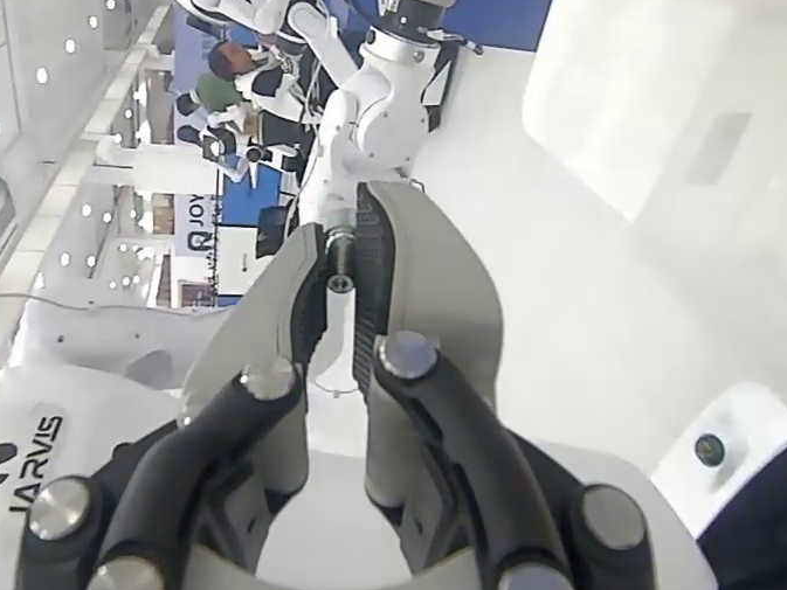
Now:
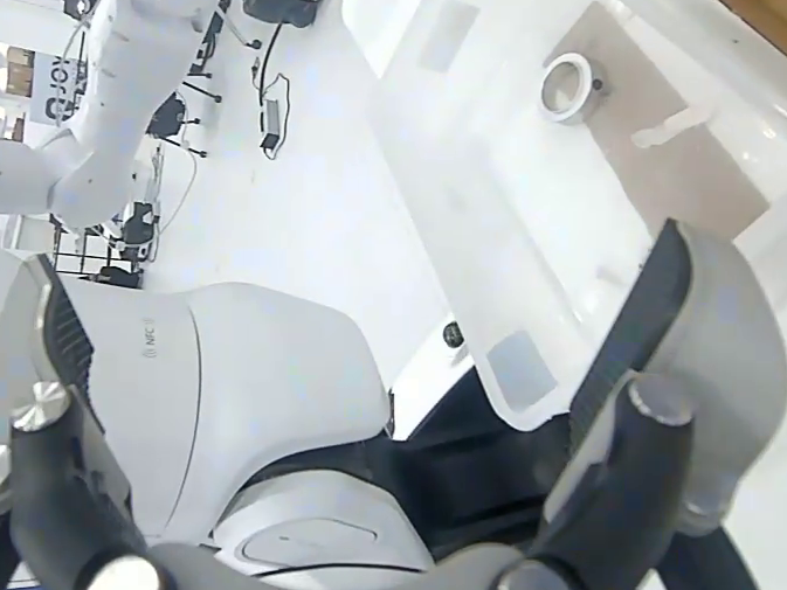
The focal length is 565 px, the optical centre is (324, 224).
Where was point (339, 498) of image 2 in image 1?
out of view
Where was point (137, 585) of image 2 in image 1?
on the gripper
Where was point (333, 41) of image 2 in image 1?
[466, 143]
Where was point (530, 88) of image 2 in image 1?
out of view
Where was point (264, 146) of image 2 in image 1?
hidden
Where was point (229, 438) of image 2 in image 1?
out of view
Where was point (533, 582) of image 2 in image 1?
on the gripper
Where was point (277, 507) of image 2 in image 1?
out of view
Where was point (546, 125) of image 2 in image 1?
out of view
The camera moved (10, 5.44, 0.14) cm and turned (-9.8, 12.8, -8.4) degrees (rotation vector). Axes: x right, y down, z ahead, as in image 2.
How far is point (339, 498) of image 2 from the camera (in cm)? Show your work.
Match in image 1: out of view, so can't triangulate
Depth: about 48.9 cm
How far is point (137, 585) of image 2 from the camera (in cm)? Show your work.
Match in image 1: it moves with the camera, so can't triangulate
Depth: about 5.8 cm
